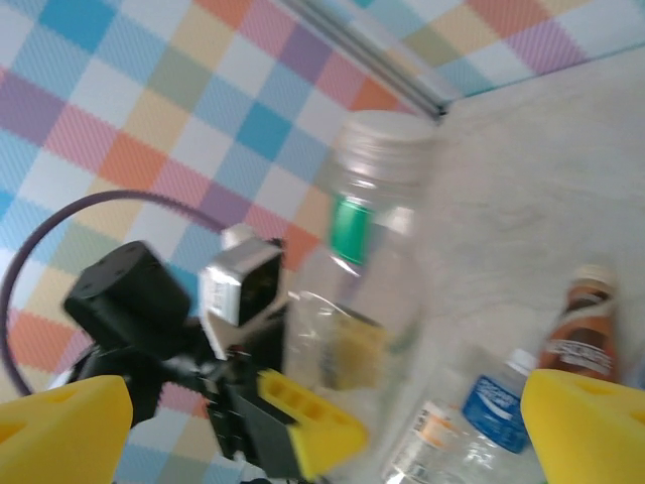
Q: Can you say whether the brown-labelled bottle at (581,347) must move left to come in line with the gripper, which is not moving? Return a boolean.
A: True
Q: How do I get the white cap at (522,362) to the location of the brown-labelled bottle at (581,347)? Answer in camera directions: left/right, up/down, forward/back.
A: 25 mm to the right, 27 mm up and 47 mm back
